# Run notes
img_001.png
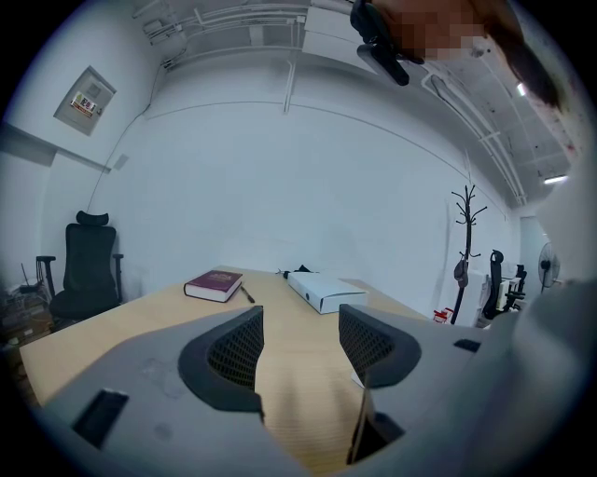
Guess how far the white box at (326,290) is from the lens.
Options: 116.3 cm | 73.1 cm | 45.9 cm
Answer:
45.9 cm
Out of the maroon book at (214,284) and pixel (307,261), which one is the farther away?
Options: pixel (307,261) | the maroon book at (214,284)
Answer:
pixel (307,261)
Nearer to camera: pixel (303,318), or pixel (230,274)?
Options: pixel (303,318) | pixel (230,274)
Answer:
pixel (303,318)
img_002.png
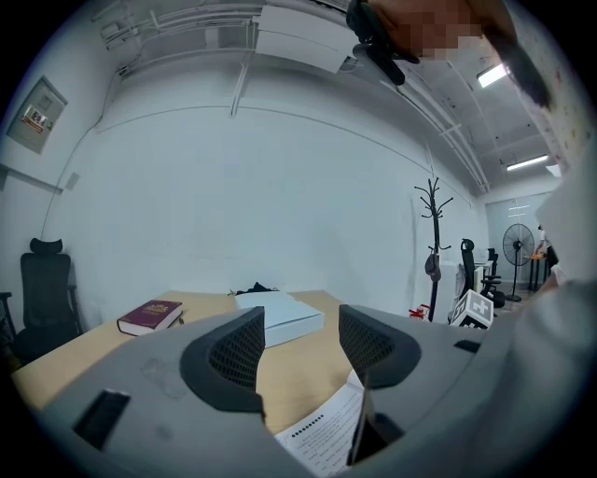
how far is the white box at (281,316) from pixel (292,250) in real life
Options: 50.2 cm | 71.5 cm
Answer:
50.2 cm
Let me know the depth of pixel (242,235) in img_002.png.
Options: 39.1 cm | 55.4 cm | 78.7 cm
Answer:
78.7 cm
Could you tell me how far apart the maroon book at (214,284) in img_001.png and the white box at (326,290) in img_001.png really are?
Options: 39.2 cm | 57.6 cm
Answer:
39.2 cm
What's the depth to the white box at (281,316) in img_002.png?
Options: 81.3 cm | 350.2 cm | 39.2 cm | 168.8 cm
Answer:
39.2 cm
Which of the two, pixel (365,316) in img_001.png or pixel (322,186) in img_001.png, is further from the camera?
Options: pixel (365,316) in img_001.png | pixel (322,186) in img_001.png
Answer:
pixel (322,186) in img_001.png
